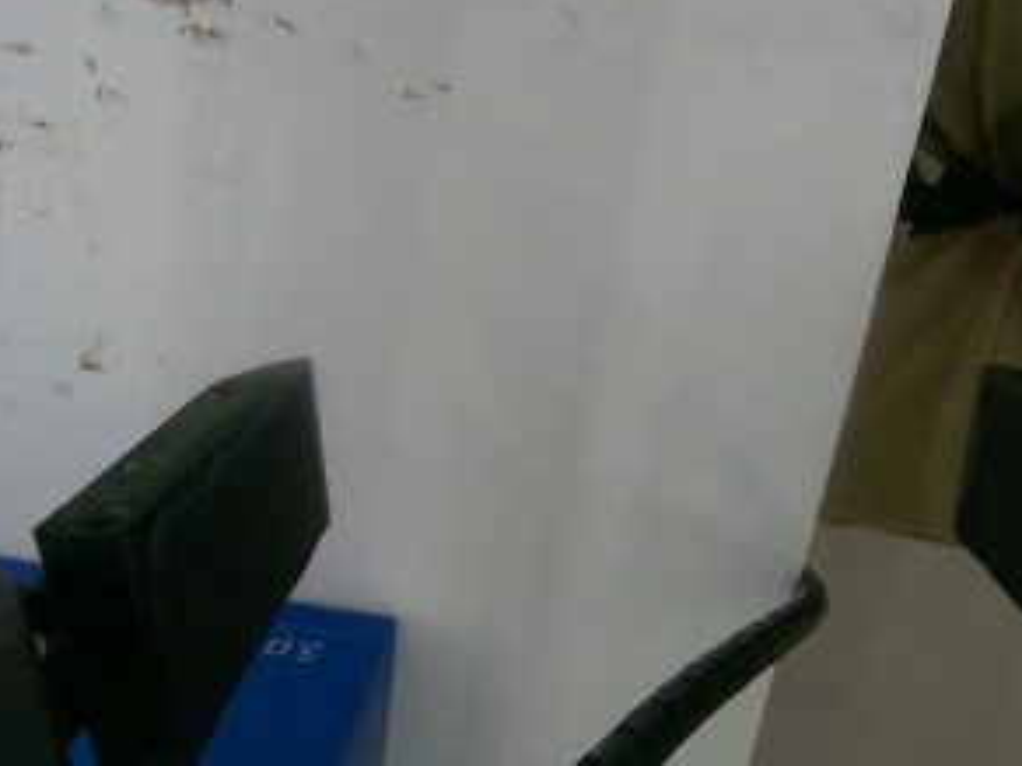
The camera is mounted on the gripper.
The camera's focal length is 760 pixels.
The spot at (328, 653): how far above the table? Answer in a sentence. Its height is 1.0 in.
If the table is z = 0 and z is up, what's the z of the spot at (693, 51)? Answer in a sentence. It's 0.0 in up.
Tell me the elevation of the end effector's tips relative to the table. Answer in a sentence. The tips are 5.7 in up.
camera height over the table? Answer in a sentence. It's 10.1 in up.
